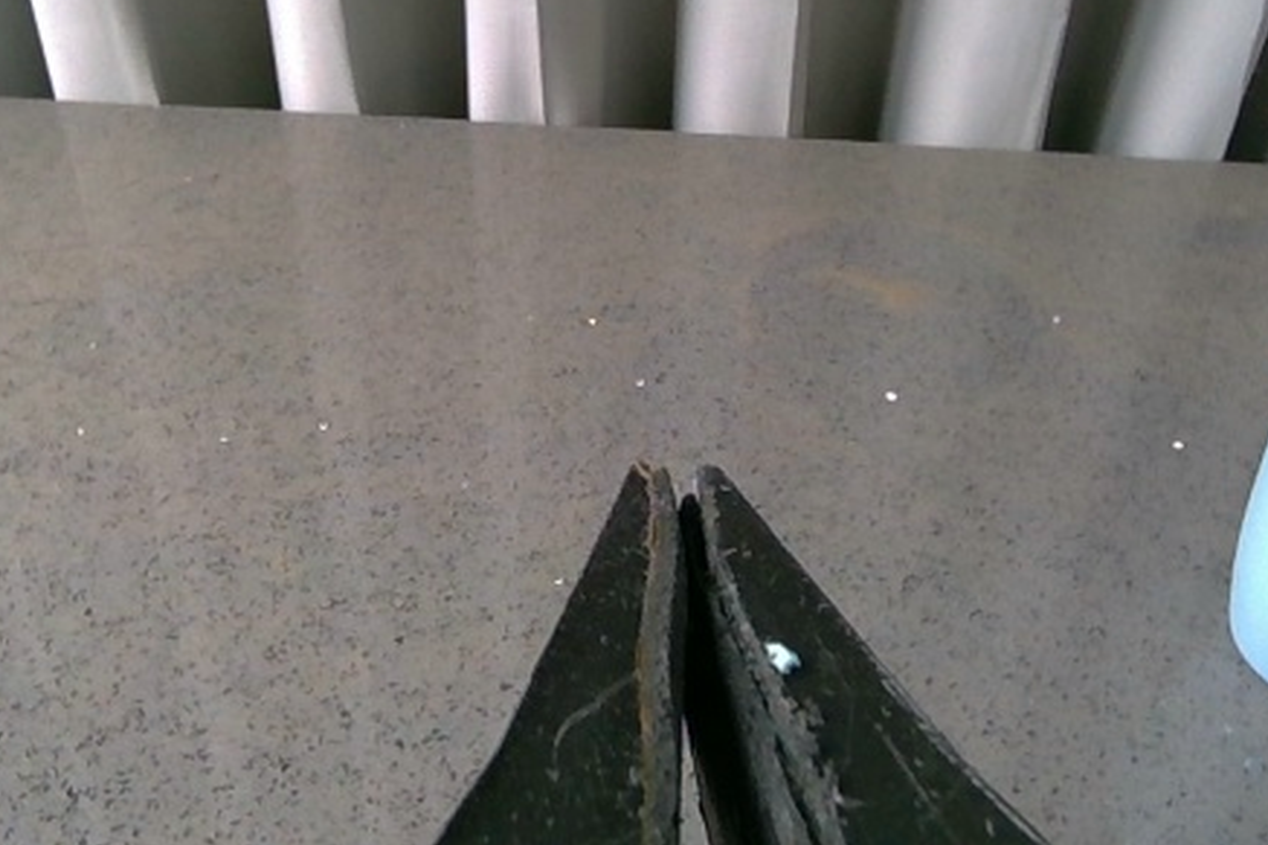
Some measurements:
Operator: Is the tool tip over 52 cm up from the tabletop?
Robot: No.
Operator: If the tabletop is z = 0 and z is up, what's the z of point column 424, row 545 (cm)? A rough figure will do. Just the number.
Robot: 0
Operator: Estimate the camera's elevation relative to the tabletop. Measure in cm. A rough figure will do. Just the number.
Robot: 32
